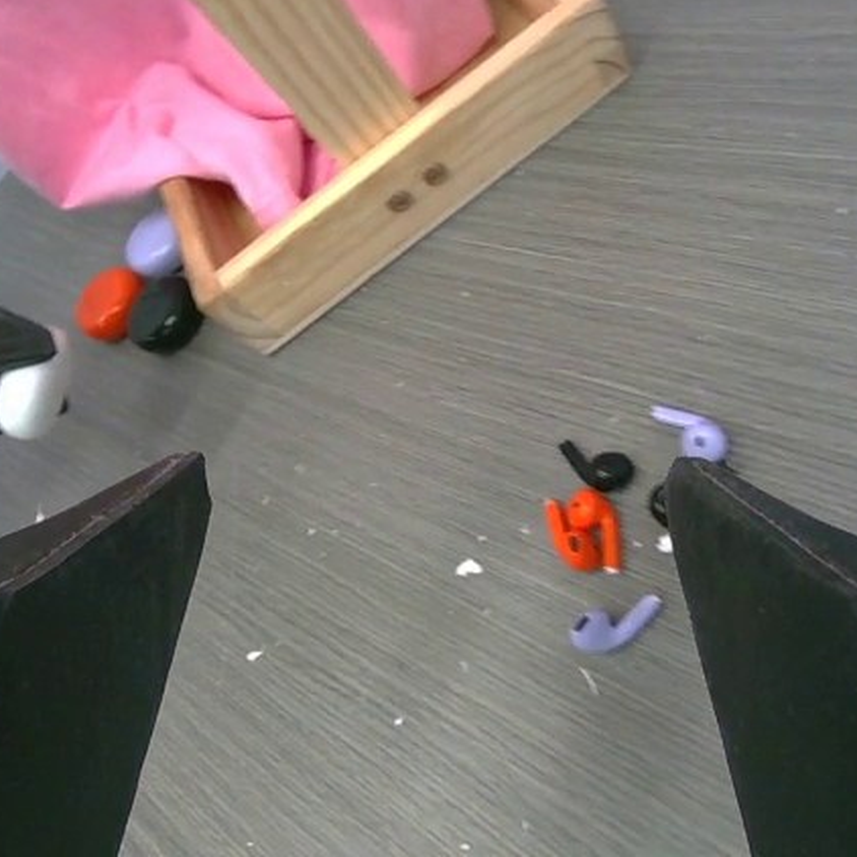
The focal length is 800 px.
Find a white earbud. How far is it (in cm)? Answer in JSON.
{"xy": [31, 394], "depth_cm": 32.7}
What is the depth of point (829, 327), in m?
0.29
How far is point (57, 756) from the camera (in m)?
0.09
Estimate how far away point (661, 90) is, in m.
0.38
